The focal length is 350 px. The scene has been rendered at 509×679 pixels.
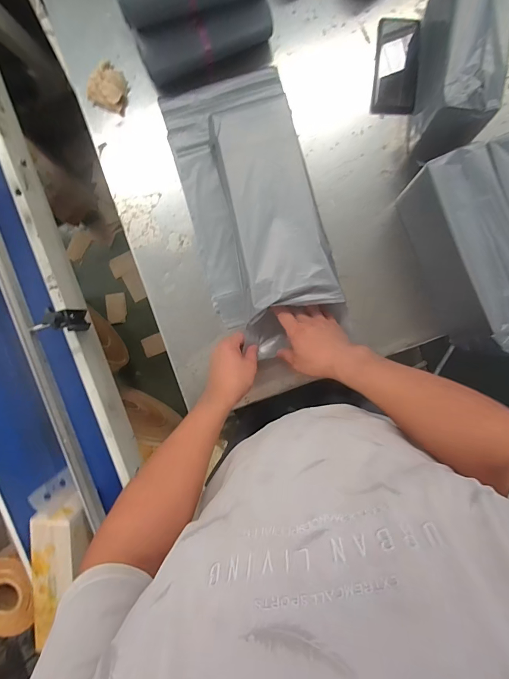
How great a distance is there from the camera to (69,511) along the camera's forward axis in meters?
0.80

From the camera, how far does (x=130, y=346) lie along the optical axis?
59.57 inches

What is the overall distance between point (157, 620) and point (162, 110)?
75.8 centimetres

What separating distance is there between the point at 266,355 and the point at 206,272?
197mm

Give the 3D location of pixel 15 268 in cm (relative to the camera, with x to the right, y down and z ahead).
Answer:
(-53.3, -15.8, 78.7)

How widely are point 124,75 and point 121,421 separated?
30.33 inches

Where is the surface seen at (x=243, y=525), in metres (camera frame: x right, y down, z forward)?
(-0.009, 0.147, 0.278)

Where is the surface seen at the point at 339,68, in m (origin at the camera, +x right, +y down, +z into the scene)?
(0.166, -0.527, 0.687)

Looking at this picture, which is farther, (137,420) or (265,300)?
(137,420)

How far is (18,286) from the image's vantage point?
777 millimetres

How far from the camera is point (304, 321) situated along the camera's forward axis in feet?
1.92

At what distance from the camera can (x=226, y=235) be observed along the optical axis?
2.187 feet

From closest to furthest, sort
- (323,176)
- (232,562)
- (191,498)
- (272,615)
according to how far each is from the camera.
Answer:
(272,615), (232,562), (191,498), (323,176)

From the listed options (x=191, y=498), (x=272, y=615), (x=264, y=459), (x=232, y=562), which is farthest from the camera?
(x=191, y=498)

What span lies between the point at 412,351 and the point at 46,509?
1.35 m

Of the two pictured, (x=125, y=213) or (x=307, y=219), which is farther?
(x=125, y=213)

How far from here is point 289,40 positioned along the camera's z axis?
26.86 inches

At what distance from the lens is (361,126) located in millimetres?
668

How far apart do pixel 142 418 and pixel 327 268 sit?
35.54 inches

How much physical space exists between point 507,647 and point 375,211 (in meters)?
0.64

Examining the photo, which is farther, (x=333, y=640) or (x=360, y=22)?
(x=360, y=22)

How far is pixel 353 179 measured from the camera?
0.67 metres

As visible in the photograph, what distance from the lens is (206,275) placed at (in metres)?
0.67
